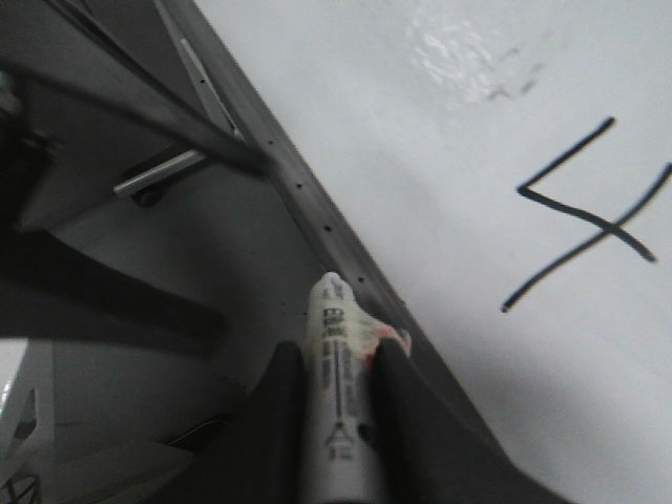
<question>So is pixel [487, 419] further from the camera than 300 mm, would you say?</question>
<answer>No</answer>
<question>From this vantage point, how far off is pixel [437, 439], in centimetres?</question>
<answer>7.5 cm</answer>
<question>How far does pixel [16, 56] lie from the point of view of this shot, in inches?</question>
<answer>4.2 in</answer>
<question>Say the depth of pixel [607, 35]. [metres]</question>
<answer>0.179 m</answer>
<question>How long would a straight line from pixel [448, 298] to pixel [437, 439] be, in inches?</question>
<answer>6.0 in</answer>
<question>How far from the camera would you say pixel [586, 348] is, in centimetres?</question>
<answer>18.8 cm</answer>
